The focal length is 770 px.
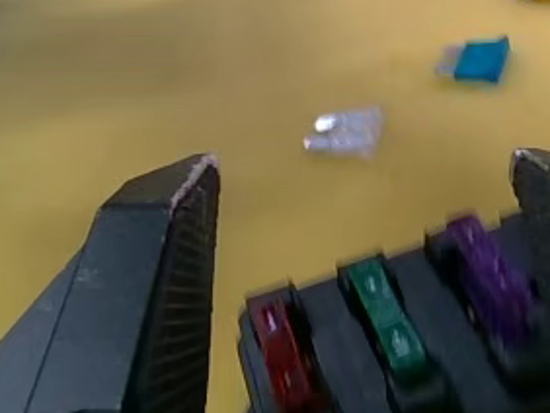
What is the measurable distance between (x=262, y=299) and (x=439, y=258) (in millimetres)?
29

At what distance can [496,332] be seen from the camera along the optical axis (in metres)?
0.108

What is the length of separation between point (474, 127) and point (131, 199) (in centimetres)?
12.7

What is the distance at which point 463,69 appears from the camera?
0.674 feet

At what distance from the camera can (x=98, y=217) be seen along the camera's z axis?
0.255 ft

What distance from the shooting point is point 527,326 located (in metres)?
0.107

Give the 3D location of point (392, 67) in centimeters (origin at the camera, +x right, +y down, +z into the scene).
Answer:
(3.4, -4.0, 21.7)

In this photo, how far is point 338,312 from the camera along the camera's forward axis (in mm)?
121

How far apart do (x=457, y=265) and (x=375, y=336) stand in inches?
0.74

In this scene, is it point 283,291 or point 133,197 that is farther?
point 283,291

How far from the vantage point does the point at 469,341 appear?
0.363ft

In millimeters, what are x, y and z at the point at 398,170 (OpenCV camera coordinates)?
(30, -9, 184)

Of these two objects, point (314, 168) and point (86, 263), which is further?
point (314, 168)

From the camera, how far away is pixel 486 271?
11.4 cm

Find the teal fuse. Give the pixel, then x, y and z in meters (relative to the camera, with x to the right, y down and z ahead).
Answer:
(472, 61), at (0.055, -0.040, 0.207)

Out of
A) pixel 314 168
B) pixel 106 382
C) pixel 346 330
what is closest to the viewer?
pixel 106 382

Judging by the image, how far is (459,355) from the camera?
4.31 inches
